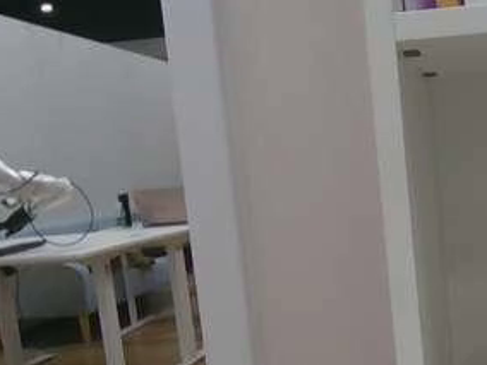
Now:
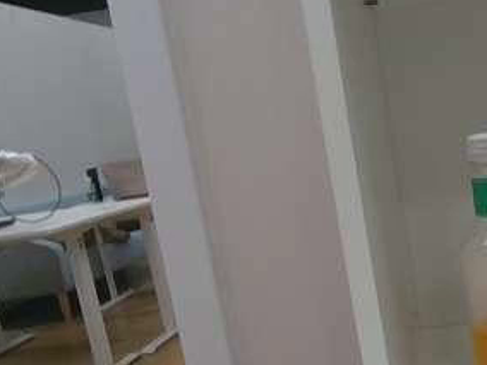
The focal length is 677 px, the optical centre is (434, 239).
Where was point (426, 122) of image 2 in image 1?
[474, 193]
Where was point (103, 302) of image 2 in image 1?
[123, 327]
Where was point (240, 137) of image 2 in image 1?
[287, 196]
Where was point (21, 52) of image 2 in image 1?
[65, 77]
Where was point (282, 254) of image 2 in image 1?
[319, 315]
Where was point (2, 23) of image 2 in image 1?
[50, 48]
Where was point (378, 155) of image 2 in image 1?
[429, 229]
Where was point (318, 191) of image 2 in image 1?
[360, 254]
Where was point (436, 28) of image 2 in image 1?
out of view
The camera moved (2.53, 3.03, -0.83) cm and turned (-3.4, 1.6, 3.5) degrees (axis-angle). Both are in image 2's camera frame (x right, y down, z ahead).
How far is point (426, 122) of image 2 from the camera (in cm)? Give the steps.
Match in image 1: (474, 193)
Lens distortion: small
Corrected for the turn = (474, 193) rotated by (3.4, -1.6, -3.5) degrees = (451, 151)
Shift in y = 151 - 122 = 29 px
Pixels from centre = 151 - 239 = -88 px
Depth = (focal length * move down - pixels from centre * move ahead) / shift = (677 * 3.03 - (-88) * (-0.83)) / 29 = (2051.31 - 73.04) / 29 = 1978.27 / 29 = 68.2 cm
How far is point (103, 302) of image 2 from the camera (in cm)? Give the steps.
Match in image 1: (123, 327)
Lens distortion: small
Corrected for the turn = (123, 327) rotated by (3.4, -1.6, -3.5) degrees = (107, 307)
Shift in y = 307 - 302 = 5 px, too small to triangulate
Depth: about 436.9 cm
